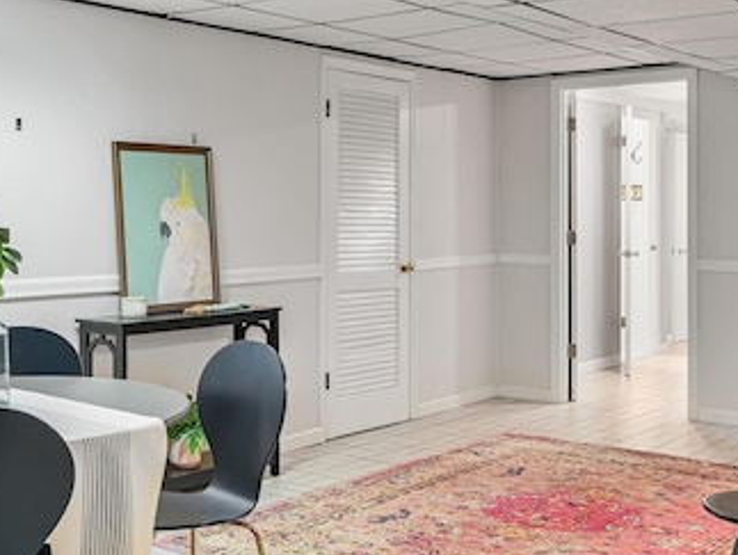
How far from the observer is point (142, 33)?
533 centimetres

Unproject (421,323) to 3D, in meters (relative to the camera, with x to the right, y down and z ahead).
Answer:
(0.34, 0.30, 7.50)

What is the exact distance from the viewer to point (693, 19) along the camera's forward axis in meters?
5.30

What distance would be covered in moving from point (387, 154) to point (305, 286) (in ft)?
3.82

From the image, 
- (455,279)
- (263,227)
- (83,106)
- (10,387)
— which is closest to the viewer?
(10,387)

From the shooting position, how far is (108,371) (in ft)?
16.9

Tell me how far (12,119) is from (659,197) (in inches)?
297

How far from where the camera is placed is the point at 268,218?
20.2 ft

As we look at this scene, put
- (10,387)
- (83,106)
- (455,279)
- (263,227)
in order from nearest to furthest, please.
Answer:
(10,387), (83,106), (263,227), (455,279)

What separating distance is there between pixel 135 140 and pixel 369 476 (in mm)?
2064

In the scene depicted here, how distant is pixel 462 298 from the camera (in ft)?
26.0

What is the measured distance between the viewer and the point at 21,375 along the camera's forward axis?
4.02 meters

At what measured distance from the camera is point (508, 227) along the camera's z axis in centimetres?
821

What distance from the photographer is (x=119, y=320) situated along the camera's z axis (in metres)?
4.97

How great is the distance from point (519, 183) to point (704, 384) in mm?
1861

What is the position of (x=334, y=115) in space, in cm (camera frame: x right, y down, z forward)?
(-21, -96, 661)

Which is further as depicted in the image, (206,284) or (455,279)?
(455,279)

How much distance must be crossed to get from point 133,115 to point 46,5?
0.69 meters

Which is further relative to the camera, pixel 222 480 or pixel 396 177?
pixel 396 177

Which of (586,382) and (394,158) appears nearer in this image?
(394,158)

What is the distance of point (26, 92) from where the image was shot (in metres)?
4.77

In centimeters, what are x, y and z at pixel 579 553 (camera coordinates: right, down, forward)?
(82, 109, 456)

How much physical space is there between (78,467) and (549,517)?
281 centimetres
